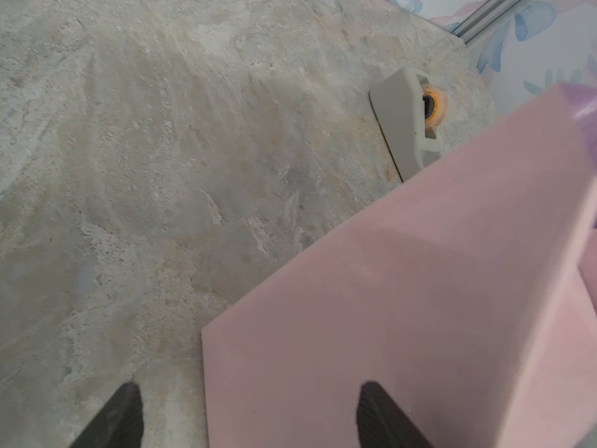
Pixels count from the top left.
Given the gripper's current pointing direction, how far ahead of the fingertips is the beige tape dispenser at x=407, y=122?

Approx. 312 mm

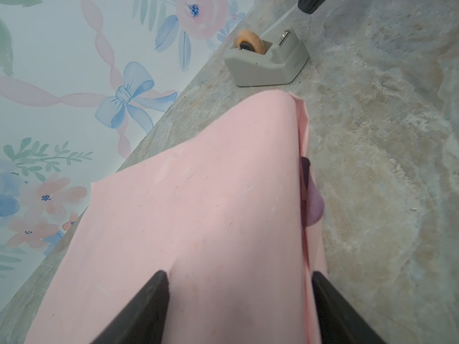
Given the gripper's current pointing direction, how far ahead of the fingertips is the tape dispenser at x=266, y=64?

Approx. 234 mm

